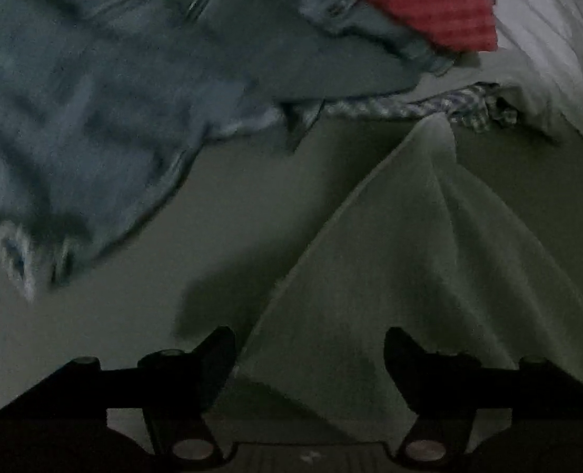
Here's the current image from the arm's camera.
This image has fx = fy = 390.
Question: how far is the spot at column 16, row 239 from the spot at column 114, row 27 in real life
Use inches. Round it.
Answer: 5

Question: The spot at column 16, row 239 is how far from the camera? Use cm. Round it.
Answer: 14

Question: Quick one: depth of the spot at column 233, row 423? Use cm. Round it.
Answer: 15

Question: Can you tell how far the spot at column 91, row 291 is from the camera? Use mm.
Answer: 164

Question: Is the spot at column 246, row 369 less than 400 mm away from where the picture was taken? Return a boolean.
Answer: true

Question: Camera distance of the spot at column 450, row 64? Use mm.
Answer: 285

